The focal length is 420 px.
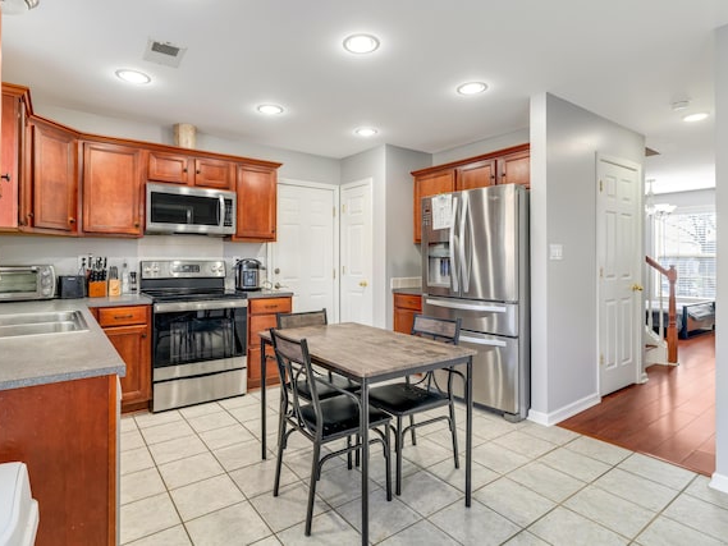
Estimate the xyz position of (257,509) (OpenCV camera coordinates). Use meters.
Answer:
(-0.52, 1.16, 2.05)

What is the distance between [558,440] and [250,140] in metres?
3.79

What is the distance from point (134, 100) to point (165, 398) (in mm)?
2353

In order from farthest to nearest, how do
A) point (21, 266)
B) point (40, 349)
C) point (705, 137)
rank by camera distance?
point (705, 137), point (21, 266), point (40, 349)

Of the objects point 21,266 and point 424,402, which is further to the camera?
point 21,266

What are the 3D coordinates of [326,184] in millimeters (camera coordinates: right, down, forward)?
(-440, -1040, 4954)

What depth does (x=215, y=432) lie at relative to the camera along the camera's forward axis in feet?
9.70

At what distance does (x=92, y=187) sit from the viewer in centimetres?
331

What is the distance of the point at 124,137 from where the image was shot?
365 cm

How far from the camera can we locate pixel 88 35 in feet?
7.53

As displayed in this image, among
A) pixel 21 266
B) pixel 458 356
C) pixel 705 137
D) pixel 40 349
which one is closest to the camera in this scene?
pixel 40 349

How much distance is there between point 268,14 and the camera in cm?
214

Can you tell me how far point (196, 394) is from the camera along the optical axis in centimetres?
350

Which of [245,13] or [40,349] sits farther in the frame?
[245,13]

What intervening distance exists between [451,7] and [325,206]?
3.03m

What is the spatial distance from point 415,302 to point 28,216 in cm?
322

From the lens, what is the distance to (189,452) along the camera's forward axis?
8.72ft

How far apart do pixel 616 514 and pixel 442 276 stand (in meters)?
2.09

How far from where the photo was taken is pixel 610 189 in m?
3.78

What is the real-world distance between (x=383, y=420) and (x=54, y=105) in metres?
3.51

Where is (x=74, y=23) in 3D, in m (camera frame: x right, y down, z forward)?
(-1.53, -1.32, 2.18)

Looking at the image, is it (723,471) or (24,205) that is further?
(24,205)

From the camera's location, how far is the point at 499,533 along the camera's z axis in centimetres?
189
